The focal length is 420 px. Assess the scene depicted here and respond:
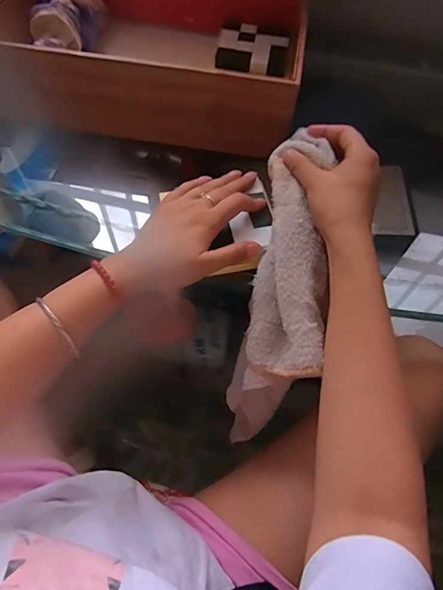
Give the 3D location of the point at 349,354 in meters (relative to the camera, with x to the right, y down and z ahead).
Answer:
(0.103, 0.048, 0.332)

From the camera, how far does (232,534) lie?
17.46 inches

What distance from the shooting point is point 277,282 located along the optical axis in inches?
14.89

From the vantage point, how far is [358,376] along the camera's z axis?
1.047 ft

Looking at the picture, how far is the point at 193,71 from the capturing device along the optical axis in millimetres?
431

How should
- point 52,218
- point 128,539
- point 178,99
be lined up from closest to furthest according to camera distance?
point 128,539 < point 178,99 < point 52,218

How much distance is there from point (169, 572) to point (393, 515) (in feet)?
0.705

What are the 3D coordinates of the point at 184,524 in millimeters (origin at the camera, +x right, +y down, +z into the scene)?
(-38, 232, 420)

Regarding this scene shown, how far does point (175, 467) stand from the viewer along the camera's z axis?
0.935 m

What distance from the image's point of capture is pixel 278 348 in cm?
39.1

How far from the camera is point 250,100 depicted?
17.77 inches

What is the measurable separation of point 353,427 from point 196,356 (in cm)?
50.2

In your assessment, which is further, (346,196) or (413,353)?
(413,353)

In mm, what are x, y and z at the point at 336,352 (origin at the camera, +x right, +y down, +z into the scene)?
(95, 47, 344)

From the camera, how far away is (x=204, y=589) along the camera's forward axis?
372 mm

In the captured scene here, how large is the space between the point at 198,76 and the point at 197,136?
0.076 metres

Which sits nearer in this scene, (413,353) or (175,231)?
(175,231)

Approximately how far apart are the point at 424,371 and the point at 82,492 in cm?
37.0

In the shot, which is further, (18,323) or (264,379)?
(264,379)

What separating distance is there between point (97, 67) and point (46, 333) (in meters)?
0.288

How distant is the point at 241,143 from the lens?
502 mm

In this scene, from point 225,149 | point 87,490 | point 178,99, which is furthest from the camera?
point 225,149

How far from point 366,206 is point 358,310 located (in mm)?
92
